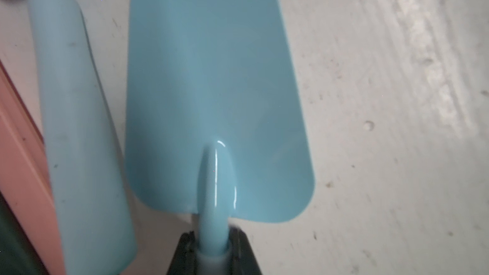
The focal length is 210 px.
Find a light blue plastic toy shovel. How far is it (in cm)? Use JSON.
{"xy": [218, 160], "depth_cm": 8.5}
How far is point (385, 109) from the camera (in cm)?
7.2
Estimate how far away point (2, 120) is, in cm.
10.9
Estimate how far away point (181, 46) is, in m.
0.082
